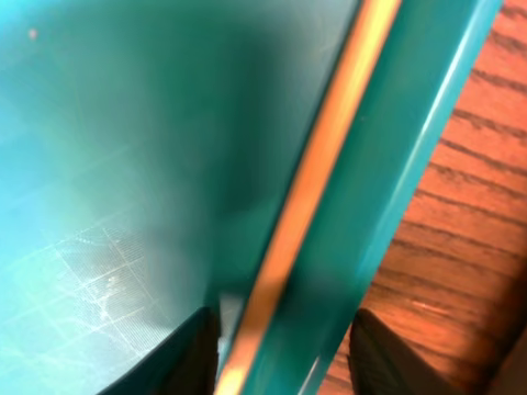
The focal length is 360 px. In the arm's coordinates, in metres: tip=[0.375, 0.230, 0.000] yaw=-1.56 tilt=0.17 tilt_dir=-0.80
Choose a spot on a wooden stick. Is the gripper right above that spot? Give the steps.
Wooden stick: at (298, 214)
Spot straight below the gripper: (280, 326)
Gap right in the picture ≈ 0.004 m
Gap up in the picture ≈ 0.030 m
Picture right, in the arm's axes = (cos(yaw), sin(yaw)) = (cos(-1.56), sin(-1.56)) = (0.011, -1.000)
Picture up, in the arm's axes = (-sin(yaw), cos(yaw)) = (1.000, 0.011)
Move = gap right × picture right + gap up × picture up = 0.004 × (0.011, -1.000) + 0.030 × (1.000, 0.011) = (0.030, -0.004) m
New position = tip + move = (0.375, 0.230) + (0.030, -0.004) = (0.405, 0.226) m
Length of the move = √(0.030² + (-0.004)²) = 0.030 m
Lined up (within 0.02 m)? 0.030 ≥ 0.02, so no
